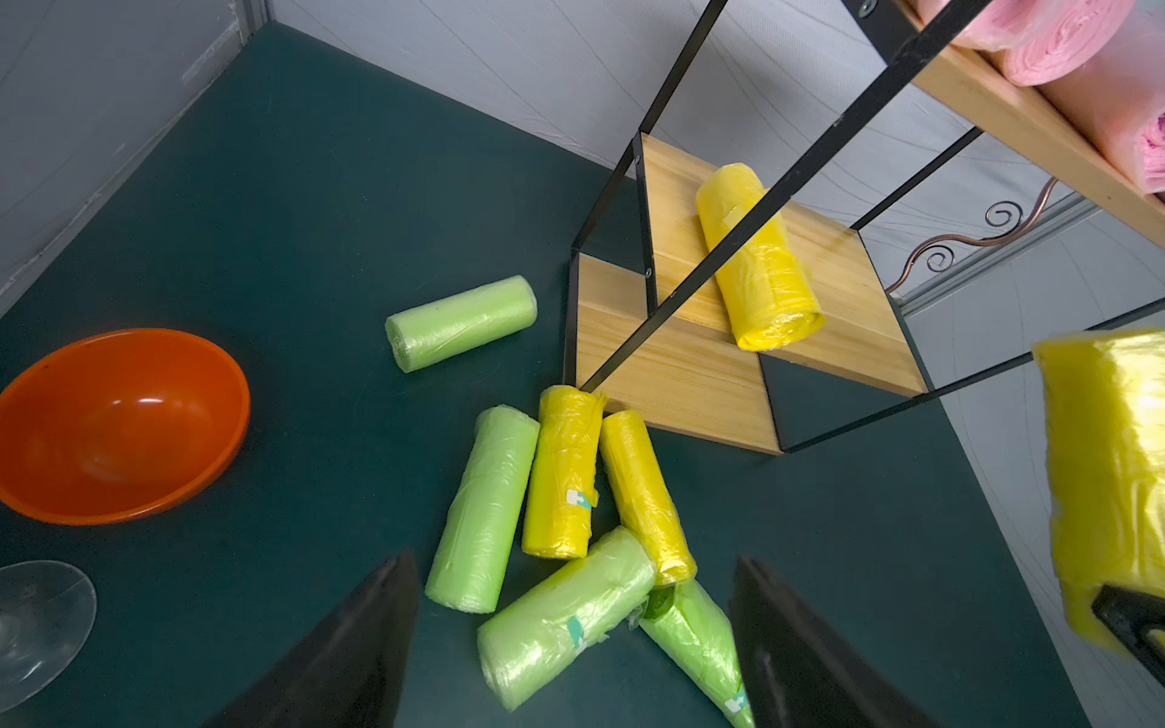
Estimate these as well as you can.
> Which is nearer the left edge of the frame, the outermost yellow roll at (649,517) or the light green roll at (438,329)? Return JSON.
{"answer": "the light green roll"}
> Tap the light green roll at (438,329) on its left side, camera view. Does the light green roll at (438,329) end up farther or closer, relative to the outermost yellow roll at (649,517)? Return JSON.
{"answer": "closer"}
